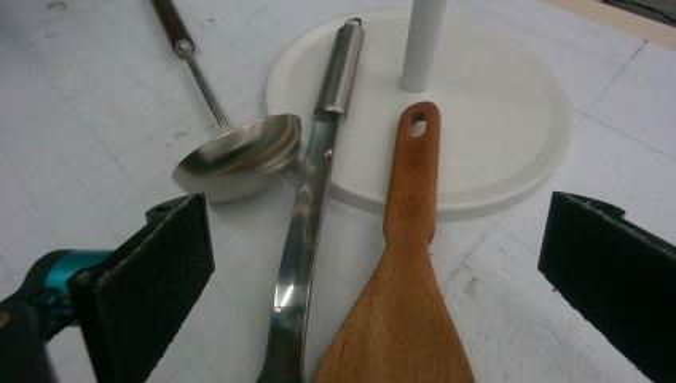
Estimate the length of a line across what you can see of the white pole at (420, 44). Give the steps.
True size ≈ 1.9 cm
Edges: (407, 42), (436, 48)
Apparent size = sqrt((436 - 407)^2 + (48 - 42)^2) = 30 px
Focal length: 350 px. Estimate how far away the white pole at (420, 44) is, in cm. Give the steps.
Distance from the camera = focal length * true size / apparent size = 350 * 1.9 / 30 = 22.2 cm
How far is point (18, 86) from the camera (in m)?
0.260
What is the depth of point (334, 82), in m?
0.227
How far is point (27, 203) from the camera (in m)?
0.198
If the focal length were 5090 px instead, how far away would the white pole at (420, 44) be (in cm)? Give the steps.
Distance from the camera = focal length * true size / apparent size = 5090 * 1.9 / 30 = 322.4 cm
